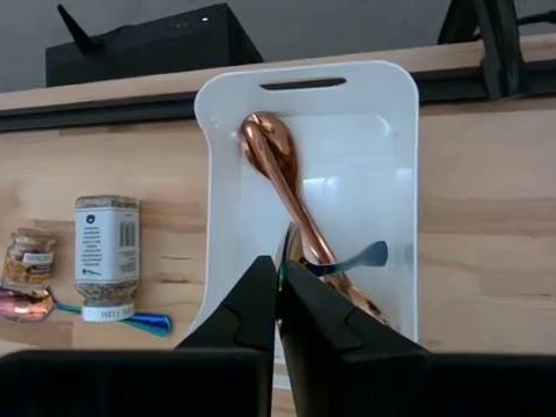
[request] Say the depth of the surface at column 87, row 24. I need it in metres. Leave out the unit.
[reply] 1.425
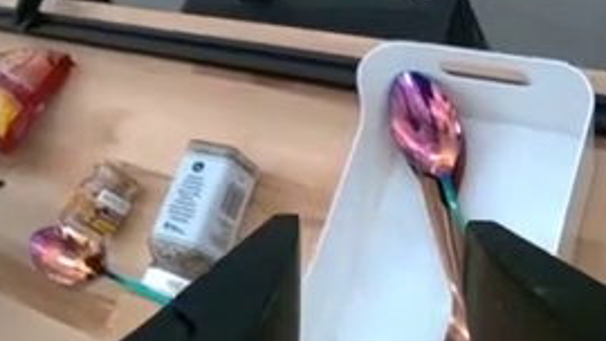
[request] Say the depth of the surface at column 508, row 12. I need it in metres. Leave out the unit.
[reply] 1.506
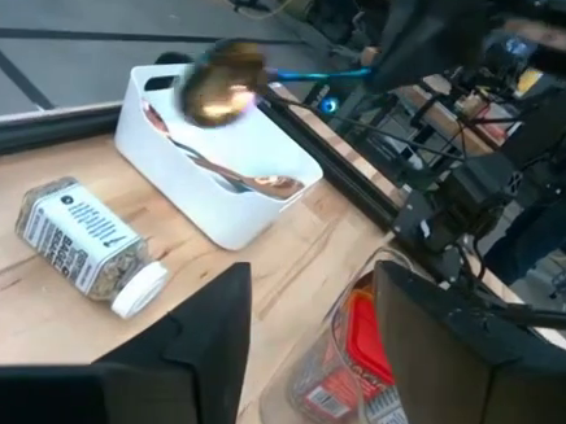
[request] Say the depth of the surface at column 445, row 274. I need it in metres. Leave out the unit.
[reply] 0.610
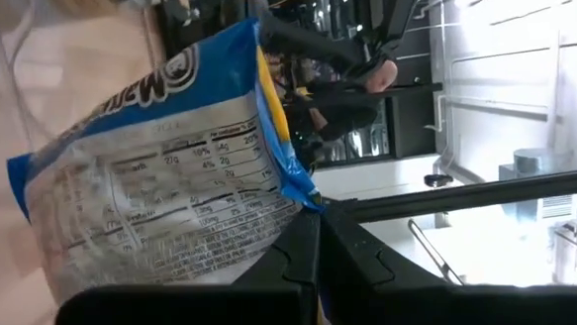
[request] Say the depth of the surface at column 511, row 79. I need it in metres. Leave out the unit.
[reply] 2.979
